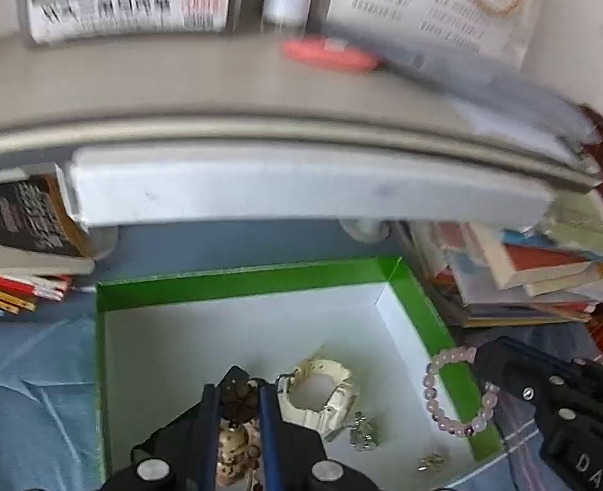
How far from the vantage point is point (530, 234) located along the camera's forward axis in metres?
0.309

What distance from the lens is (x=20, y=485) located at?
0.631 feet

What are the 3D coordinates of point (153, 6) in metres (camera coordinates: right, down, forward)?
(-0.080, -0.147, 0.192)

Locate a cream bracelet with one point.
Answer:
(320, 392)

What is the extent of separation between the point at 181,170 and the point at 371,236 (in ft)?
1.313

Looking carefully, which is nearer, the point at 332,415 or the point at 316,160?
the point at 316,160

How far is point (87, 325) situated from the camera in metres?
0.311

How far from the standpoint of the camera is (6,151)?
107 millimetres

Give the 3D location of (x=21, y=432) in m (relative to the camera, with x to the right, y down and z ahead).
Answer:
(-0.217, 0.143, 0.223)

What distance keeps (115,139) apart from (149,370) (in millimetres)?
225

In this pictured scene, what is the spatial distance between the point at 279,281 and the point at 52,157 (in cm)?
23.7

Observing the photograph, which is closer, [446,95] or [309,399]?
[446,95]

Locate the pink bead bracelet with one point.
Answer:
[460, 392]

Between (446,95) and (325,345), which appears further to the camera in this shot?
(325,345)

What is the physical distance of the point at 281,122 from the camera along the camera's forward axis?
0.468ft

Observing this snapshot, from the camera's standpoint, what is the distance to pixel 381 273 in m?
0.377

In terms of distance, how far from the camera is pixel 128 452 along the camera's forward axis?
8.85 inches

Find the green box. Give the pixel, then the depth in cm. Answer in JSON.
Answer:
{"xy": [422, 308], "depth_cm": 34.1}

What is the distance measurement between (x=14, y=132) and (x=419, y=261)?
43.3cm

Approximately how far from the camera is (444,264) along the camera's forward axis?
0.402m
